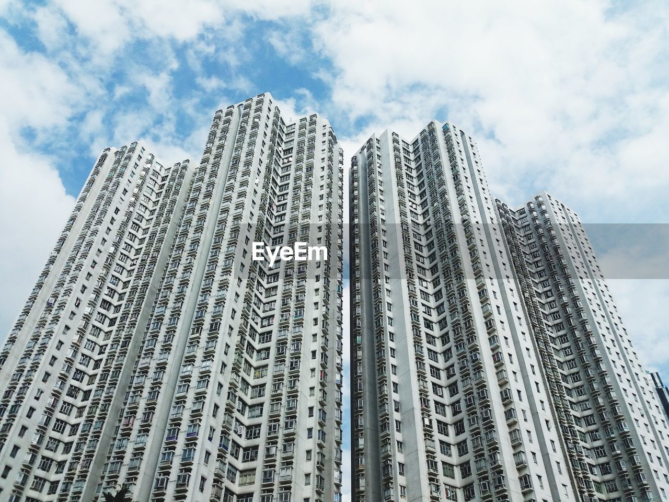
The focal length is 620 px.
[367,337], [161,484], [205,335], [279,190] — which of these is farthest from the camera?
[279,190]

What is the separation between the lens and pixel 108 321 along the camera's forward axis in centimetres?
6278

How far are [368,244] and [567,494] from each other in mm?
34051

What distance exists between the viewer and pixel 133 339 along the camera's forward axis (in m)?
55.8

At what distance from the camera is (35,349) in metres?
55.5

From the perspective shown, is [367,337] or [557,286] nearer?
[367,337]

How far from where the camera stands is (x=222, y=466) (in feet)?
147

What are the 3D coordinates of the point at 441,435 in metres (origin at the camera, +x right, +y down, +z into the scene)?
(8.90, 15.33, 51.38)

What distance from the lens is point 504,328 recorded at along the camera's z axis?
188 ft

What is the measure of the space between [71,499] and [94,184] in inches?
1678

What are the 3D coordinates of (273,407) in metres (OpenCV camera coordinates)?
(-4.94, 12.67, 50.12)

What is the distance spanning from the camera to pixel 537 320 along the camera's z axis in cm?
6372

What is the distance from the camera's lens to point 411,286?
62.9 metres

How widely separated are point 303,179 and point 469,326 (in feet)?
88.8

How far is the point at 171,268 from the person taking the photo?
59406mm

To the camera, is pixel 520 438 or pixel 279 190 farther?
pixel 279 190

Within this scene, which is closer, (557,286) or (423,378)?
(423,378)

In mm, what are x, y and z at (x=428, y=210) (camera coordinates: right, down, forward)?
(11196, -4745, 73250)

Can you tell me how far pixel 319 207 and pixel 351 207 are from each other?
34.7 feet

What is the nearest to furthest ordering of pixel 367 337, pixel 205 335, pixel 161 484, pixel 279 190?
pixel 161 484, pixel 205 335, pixel 367 337, pixel 279 190

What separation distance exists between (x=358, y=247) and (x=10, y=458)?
130 ft

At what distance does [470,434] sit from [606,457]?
16.5 metres

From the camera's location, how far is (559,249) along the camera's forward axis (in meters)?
78.9
